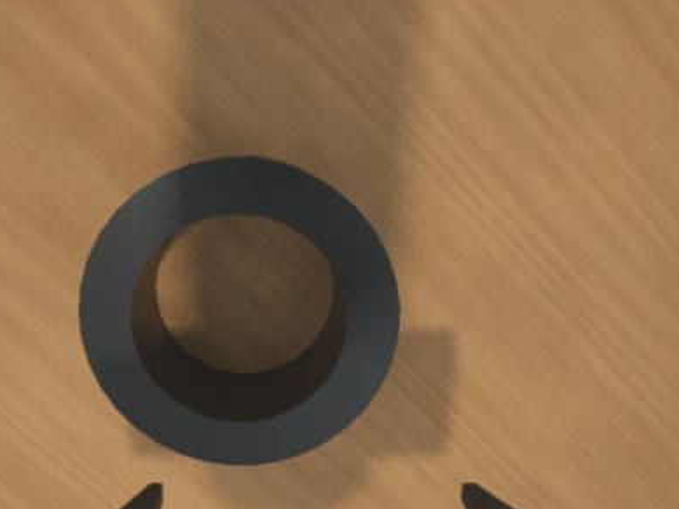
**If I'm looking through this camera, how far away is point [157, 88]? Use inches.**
roughly 8.9 inches

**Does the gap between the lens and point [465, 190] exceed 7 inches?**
yes

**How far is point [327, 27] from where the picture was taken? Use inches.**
roughly 9.1 inches

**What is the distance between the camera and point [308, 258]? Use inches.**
roughly 9.7 inches

